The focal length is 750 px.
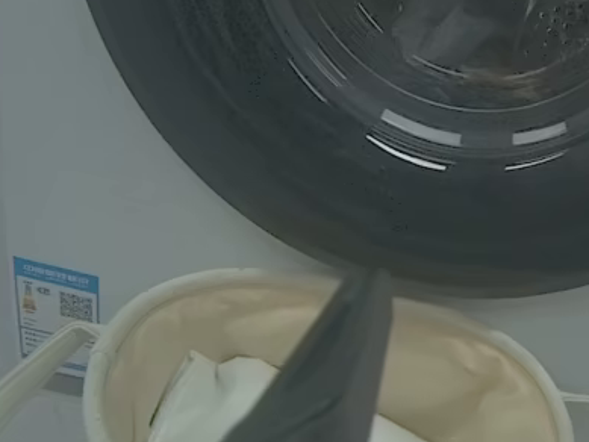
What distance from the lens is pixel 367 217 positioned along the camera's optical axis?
0.56m

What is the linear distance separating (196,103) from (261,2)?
84mm

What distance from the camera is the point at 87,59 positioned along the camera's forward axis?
593mm

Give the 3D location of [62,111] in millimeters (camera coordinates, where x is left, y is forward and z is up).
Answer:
(160, 623, 80)

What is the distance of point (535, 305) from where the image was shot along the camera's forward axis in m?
0.60

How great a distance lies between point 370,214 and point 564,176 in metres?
0.14

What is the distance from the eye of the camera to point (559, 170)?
0.52 metres

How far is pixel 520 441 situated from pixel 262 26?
1.167 ft

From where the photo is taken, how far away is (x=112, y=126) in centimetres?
61.9

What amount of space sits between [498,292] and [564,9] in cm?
21.7

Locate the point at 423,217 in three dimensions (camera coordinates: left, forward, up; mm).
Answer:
(-90, 551, 2)

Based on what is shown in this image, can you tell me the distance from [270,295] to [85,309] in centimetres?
17.6

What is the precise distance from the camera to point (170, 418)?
2.057 ft

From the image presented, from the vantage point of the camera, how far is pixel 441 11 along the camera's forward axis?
0.54 m

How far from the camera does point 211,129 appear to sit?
0.56 meters

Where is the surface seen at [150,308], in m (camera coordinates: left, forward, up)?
(0.095, 0.585, -0.061)

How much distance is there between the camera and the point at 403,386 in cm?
64.2

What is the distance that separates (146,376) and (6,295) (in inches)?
14.28
